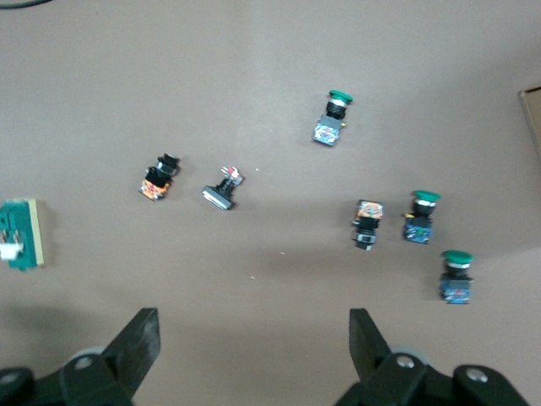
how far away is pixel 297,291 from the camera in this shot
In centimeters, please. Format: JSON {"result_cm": 55.4}
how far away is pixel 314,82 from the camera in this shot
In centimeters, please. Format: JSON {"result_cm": 50.7}
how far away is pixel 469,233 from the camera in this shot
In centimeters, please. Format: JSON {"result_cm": 51.2}
